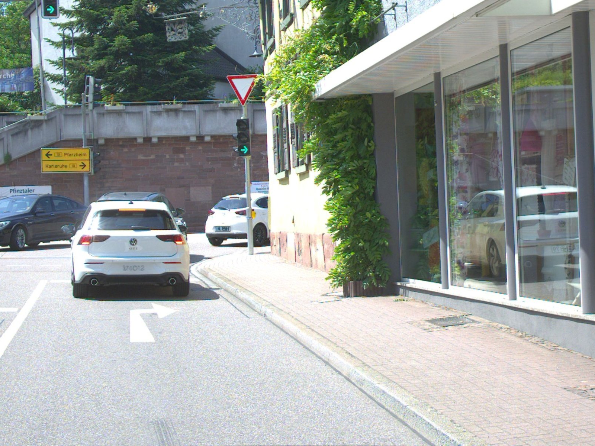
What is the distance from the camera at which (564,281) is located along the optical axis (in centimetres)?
1191

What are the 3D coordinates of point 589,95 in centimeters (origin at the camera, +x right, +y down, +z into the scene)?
(232, -101, 1010)

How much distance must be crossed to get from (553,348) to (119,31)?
5032 centimetres

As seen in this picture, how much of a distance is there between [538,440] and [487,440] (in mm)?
309

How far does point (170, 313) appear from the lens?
1651cm

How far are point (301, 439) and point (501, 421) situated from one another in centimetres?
126

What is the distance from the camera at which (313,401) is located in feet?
31.1

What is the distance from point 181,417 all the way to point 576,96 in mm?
5720

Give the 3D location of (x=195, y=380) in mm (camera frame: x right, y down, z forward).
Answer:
(-849, 1309, 10638)

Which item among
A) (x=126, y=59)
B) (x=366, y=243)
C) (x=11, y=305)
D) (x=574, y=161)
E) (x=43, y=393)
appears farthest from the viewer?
(x=126, y=59)

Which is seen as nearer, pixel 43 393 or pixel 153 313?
pixel 43 393

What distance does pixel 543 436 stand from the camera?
7.37 meters

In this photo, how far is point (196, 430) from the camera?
8.32 m

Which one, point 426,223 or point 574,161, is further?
point 426,223

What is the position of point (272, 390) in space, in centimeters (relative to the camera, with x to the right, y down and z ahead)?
(-20, 132, 1008)

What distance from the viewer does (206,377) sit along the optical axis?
35.0 feet

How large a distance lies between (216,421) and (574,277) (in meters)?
4.44

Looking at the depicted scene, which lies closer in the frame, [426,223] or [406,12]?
[406,12]

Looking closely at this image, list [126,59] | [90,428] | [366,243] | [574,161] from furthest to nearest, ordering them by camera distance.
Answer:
[126,59] > [366,243] > [574,161] > [90,428]

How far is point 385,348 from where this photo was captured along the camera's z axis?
11.7m

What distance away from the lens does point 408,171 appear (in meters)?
16.3

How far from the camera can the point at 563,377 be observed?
9.35 meters

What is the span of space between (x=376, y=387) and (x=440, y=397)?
0.92 meters
